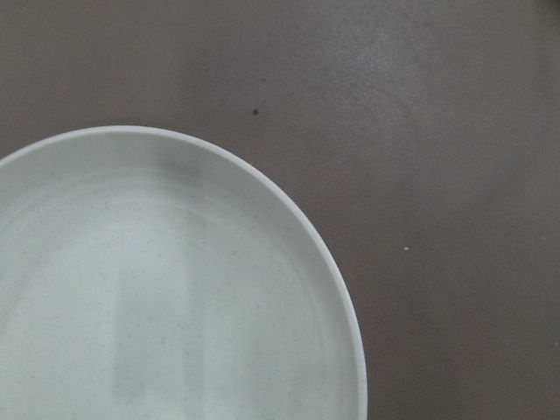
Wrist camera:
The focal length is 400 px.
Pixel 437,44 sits 186 mm from the camera.
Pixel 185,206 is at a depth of 180 mm.
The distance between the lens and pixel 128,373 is 175 mm.
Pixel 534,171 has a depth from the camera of 171 mm.
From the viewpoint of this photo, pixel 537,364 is 159 mm away.
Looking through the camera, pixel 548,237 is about 167 mm away.
